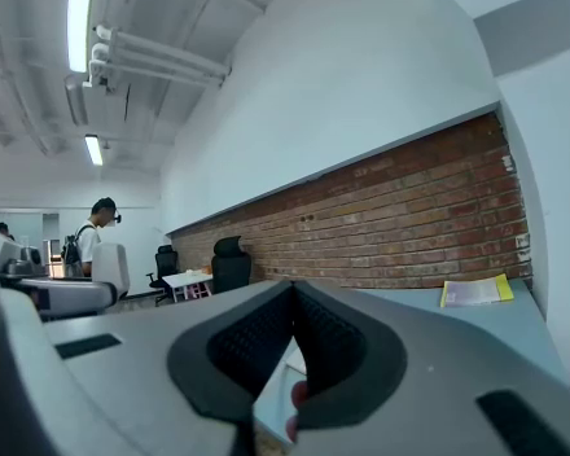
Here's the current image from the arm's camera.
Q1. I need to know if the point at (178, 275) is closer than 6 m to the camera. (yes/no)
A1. yes

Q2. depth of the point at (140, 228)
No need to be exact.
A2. approx. 4.1 m

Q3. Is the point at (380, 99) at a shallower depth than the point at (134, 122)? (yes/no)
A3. yes

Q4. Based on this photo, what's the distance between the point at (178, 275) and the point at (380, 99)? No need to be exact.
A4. approx. 2.6 m

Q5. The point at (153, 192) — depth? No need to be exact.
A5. approx. 4.4 m

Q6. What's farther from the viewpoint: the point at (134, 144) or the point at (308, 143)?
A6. the point at (134, 144)

